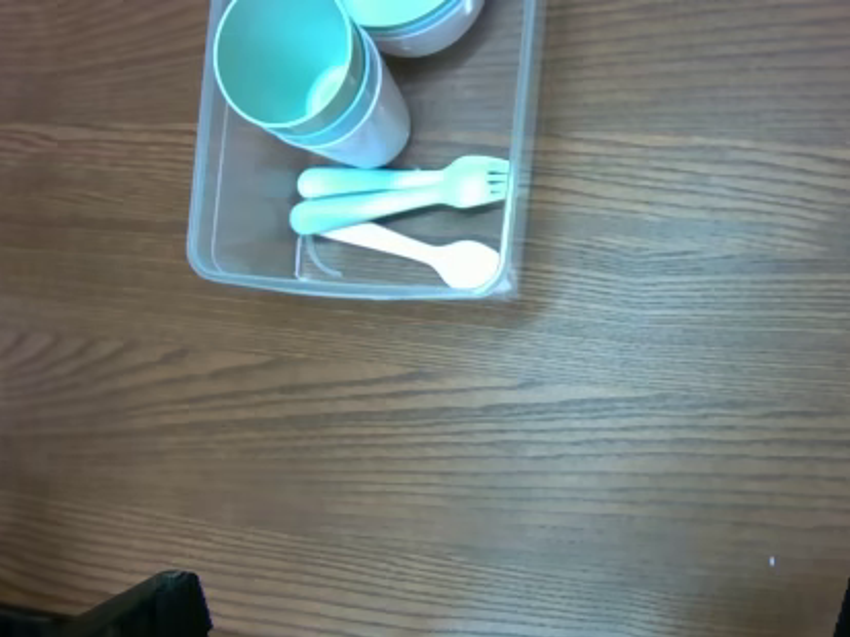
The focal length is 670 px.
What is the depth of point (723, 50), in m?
0.42
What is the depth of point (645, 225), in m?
0.42
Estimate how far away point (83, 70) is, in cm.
50.5
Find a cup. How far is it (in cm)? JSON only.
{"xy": [304, 83], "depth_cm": 38.6}
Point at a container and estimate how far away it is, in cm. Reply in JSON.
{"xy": [469, 89], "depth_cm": 44.6}
